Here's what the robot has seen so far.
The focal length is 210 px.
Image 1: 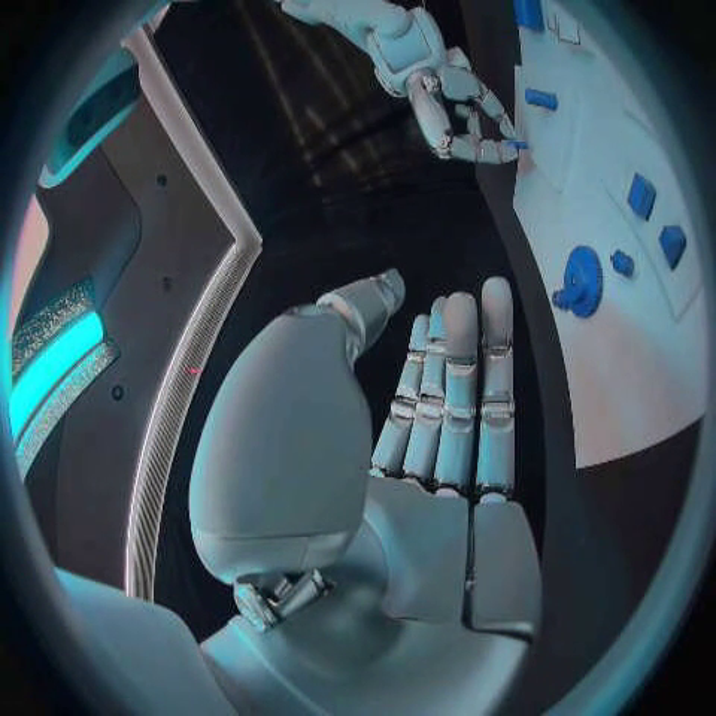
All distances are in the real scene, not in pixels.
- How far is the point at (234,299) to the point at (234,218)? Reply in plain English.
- Somewhere around 57 cm.
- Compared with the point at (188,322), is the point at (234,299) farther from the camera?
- Yes
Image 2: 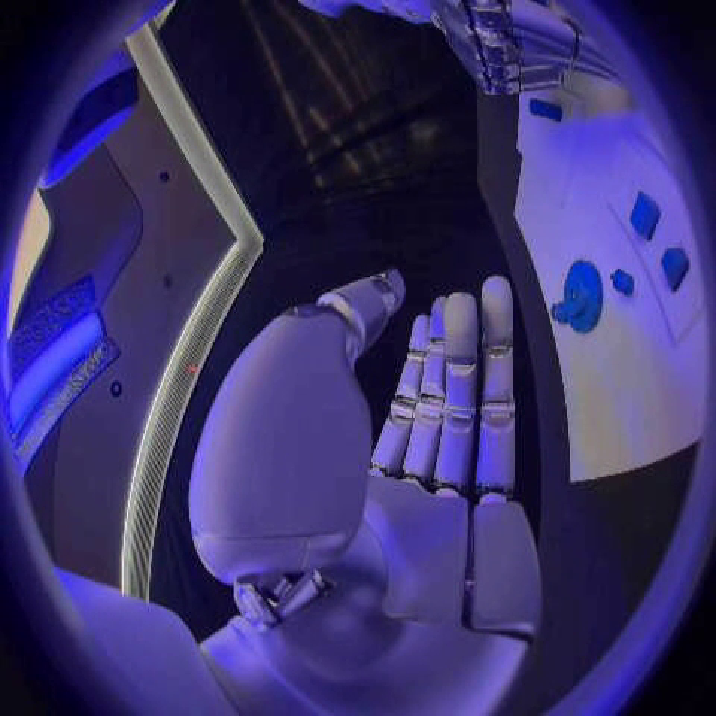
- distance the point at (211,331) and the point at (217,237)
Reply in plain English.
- That's roughly 61 cm.
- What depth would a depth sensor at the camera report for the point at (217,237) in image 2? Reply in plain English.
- It's about 127 cm away.
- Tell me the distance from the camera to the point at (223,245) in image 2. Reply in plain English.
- Somewhere near 132 cm.
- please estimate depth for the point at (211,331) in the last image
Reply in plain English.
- Depth: 127 cm.
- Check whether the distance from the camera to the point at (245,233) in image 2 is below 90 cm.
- No
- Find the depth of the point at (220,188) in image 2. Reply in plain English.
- Approximately 121 cm.
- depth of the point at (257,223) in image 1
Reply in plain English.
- It's roughly 151 cm from the lens.
